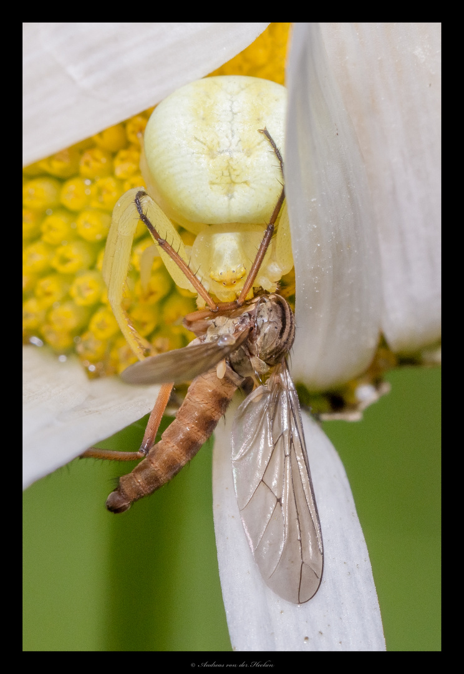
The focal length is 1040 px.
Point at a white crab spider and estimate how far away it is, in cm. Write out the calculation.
Position in the image: (208, 188)
Edge pixels: (141, 354), (244, 77)
Size in the image = √((244 − 141)² + (354 − 77)²) = 296 px
Real size ≈ 1.0 cm
Depth = focal length × real size ÷ size in the image = 1040 × 1.0 ÷ 296 = 3.5 cm
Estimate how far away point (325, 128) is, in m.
0.033
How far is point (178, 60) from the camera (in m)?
0.037
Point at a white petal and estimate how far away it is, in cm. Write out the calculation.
Position in the image: (328, 226)
Edge pixels: (310, 26), (339, 382)
Size in the image = √((339 − 310)² + (382 − 26)²) = 357 px
Real size ≈ 1.2 cm
Depth = focal length × real size ÷ size in the image = 1040 × 1.2 ÷ 357 = 3.5 cm
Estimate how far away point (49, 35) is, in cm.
3.6
